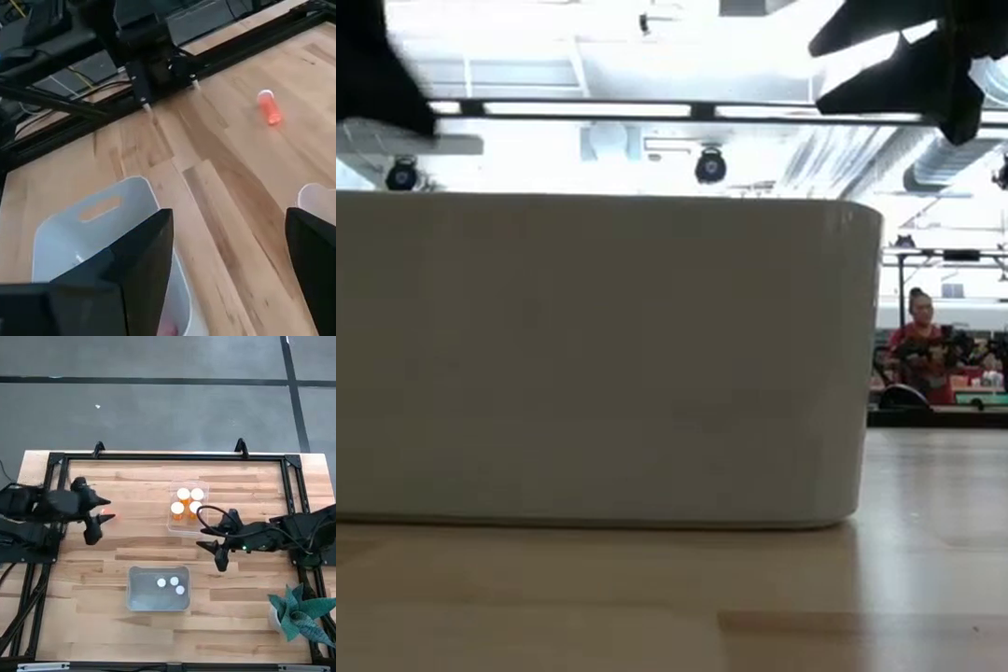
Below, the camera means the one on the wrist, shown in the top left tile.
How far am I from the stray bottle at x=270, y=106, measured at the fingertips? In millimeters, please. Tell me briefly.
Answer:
From the end effector fingertips to the stray bottle at x=270, y=106 it is 383 mm.
